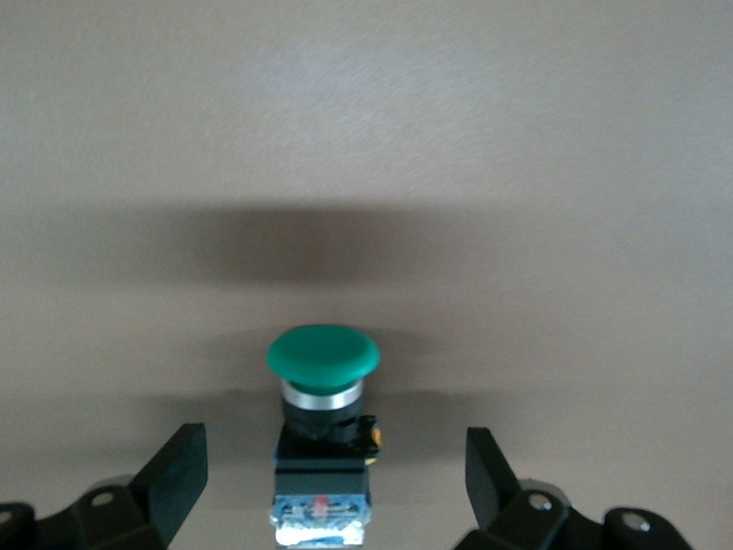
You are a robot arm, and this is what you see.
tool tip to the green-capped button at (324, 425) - 1.6 cm.
